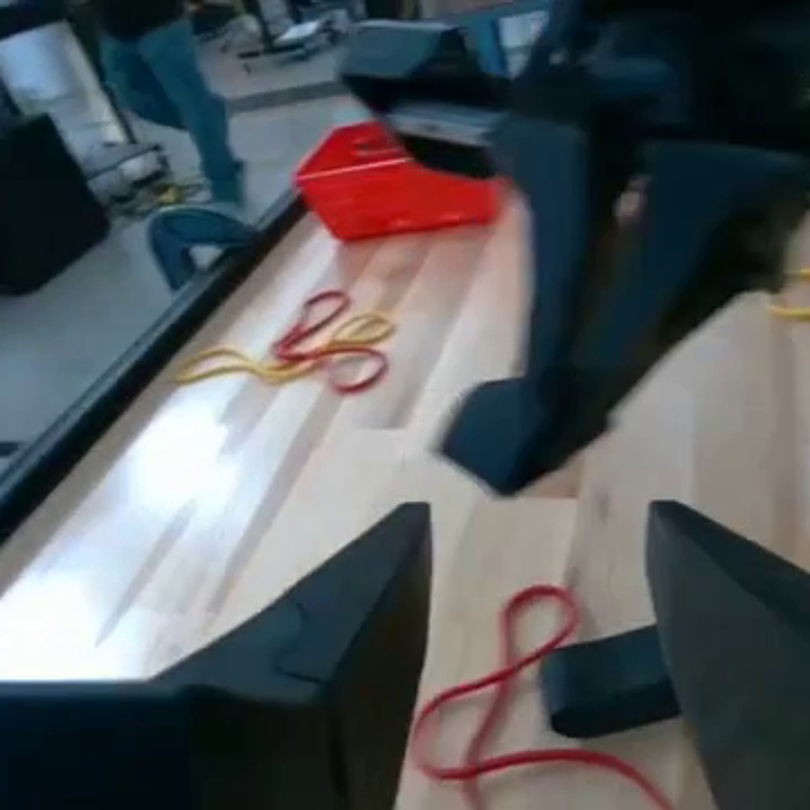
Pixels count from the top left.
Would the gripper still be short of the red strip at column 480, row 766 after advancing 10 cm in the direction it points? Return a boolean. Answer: False
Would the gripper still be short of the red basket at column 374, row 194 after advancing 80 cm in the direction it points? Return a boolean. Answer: False
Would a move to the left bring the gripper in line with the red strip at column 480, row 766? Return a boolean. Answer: True
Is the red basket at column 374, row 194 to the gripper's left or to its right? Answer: Left.
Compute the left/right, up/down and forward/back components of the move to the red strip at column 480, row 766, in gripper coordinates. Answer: Left by 1.1 cm; down by 11.6 cm; forward by 6.9 cm.
